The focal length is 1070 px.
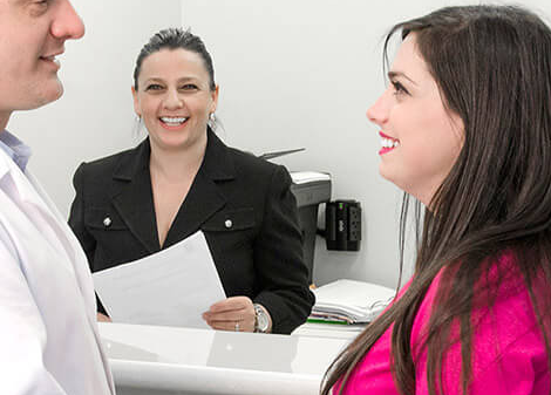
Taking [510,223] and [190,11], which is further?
[190,11]

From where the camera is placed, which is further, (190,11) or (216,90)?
(190,11)

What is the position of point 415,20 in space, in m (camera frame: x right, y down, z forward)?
(0.18, -0.23, 1.40)

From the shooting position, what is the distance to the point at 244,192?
2.85 metres

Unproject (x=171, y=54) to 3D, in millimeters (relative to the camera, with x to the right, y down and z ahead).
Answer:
(-277, -381, 2841)

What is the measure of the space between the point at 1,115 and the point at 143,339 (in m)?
0.70

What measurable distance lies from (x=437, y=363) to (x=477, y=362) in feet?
0.14

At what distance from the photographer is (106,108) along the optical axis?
444cm

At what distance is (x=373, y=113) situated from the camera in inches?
56.8

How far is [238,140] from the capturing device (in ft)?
16.2

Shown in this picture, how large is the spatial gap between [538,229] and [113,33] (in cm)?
339

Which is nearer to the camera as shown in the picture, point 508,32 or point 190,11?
point 508,32

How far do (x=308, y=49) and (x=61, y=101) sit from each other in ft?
4.13

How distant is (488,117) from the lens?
130cm

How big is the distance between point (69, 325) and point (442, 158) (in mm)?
539

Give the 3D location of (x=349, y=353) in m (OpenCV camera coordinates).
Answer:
(0.10, 0.20, 1.39)

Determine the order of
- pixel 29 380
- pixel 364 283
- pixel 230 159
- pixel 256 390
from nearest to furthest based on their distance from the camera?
pixel 29 380, pixel 256 390, pixel 230 159, pixel 364 283

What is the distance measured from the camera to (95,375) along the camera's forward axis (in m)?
1.48

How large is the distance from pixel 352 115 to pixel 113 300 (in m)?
2.54

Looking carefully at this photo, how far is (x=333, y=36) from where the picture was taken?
477 centimetres

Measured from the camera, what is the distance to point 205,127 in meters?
2.92

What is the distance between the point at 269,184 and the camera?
2.88 metres

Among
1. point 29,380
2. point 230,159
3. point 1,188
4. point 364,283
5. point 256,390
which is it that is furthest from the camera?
point 364,283
